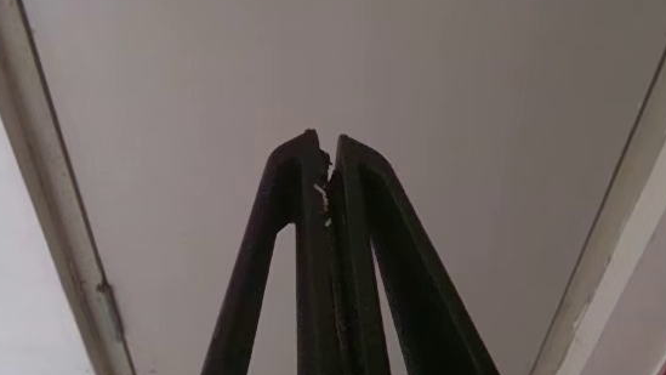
Answer this for the image: the spot at pixel (28, 316) closer to the camera than the spot at pixel (388, 137)?
Answer: No.
The spot at pixel (301, 7) and the spot at pixel (146, 174): which one is nearer to the camera?
Answer: The spot at pixel (301, 7).
How much more distant from the viewpoint is the spot at pixel (148, 299) than the spot at pixel (214, 176)?
Answer: 5.5in.
How far apart are the spot at pixel (27, 262) and the spot at pixel (301, 7) in real space, point to point?
Answer: 15.1in.
How far does the spot at pixel (27, 262) lie from the point of view of this shot?
Answer: 29.8in.
